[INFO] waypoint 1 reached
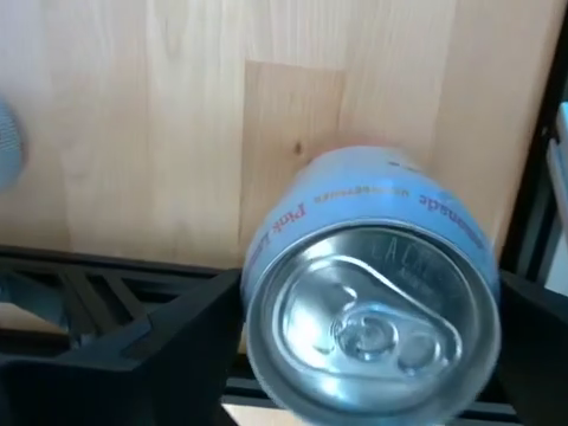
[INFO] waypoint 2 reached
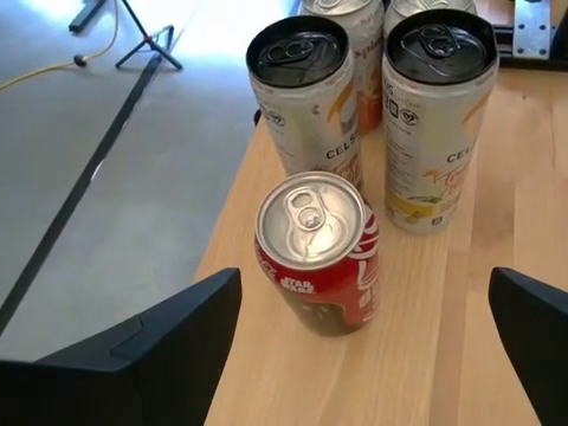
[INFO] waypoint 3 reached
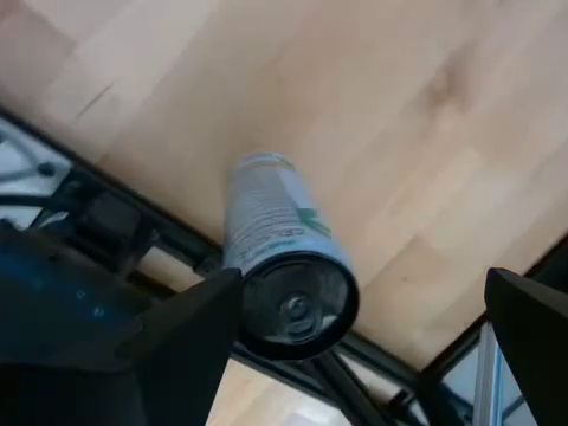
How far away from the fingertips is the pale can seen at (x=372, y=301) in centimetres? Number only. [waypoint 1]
2.6
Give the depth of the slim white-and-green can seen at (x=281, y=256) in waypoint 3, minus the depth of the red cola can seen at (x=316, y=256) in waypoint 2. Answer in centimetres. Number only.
-3.2
